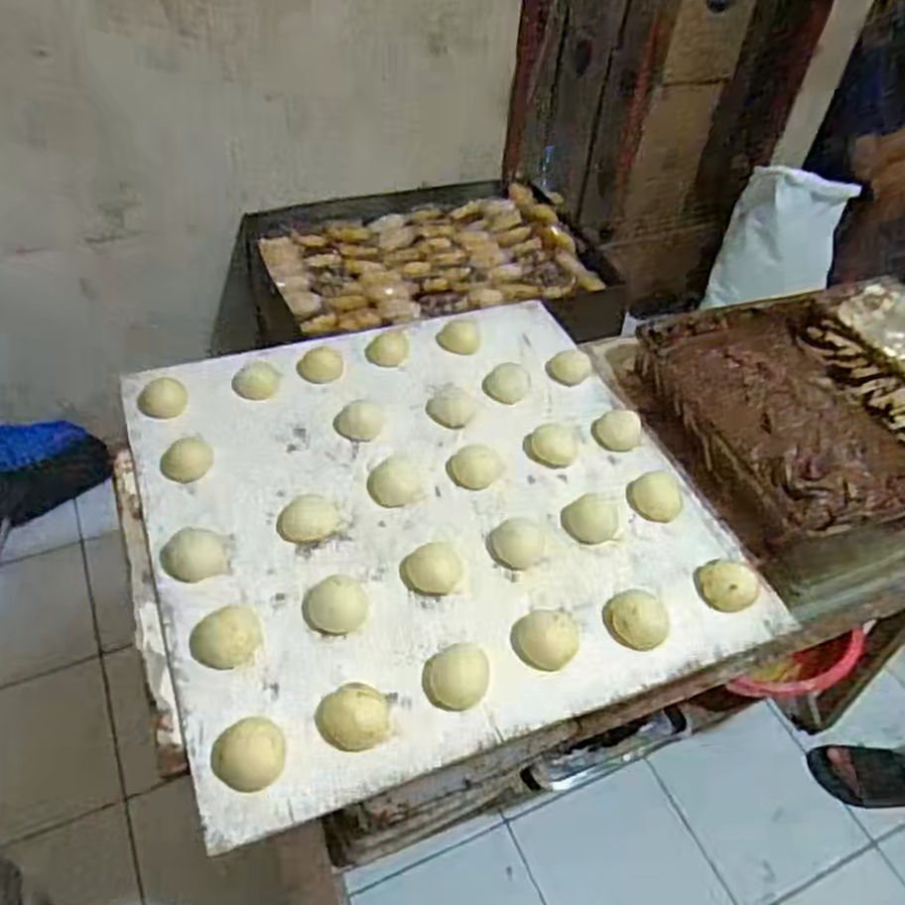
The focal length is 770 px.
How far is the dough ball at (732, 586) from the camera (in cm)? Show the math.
Edges: (696, 586), (761, 586)
Physical size ≈ 6.5 cm
Size in the image = 761 − 696 = 65 px
Depth = focal length × physical size ÷ size in the image = 770 × 6.5 ÷ 65 = 77.0 cm
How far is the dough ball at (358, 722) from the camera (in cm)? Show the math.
Edges: (315, 717), (390, 717)
Physical size ≈ 6.3 cm
Size in the image = 390 − 315 = 75 px
Depth = focal length × physical size ÷ size in the image = 770 × 6.3 ÷ 75 = 64.7 cm
